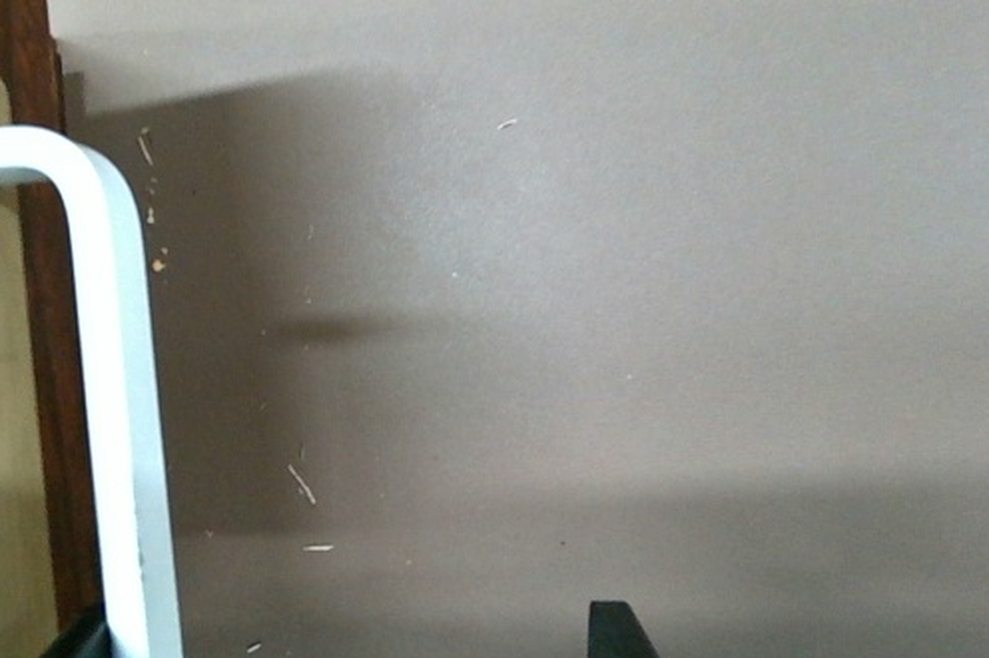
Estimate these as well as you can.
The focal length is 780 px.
horizontal and vertical TCP correction for the handle at <128, 417> (cm): left 3.9 / up 4.9
